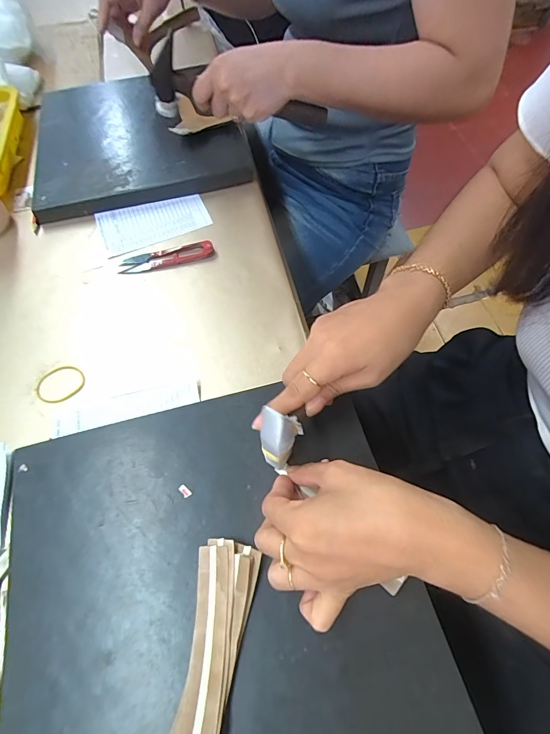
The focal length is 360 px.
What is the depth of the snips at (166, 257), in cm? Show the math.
Endpoints: (118, 271), (214, 249)
Actual size ≈ 12.4 cm
Size in pixels = sqrt((214 - 118)^2 + (271 - 249)^2) = 98 px
Distance = focal length * actual size / size in pixels = 360 * 12.4 / 98 = 45.6 cm
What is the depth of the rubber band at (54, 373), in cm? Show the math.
Endpoints: (36, 396), (83, 373)
Actual size ≈ 5.5 cm
Size in pixels = sqrt((83 - 36)^2 + (396 - 373)^2) = 52 px
Distance = focal length * actual size / size in pixels = 360 * 5.5 / 52 = 38.1 cm
